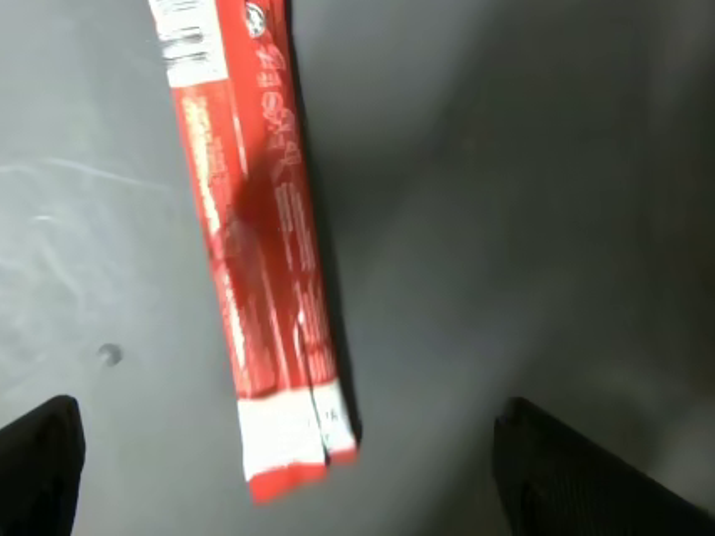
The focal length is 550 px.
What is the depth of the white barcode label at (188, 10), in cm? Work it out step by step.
Real size ≈ 1.5 cm
Edge pixels: (155, 16), (214, 6)
Apparent size = √((214 - 155)² + (16 - 6)²) = 60 px
Depth = focal length · real size / apparent size = 550 · 1.5 / 60 = 13.8 cm
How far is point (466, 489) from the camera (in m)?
0.167
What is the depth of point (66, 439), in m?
0.093
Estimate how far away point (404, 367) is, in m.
0.156
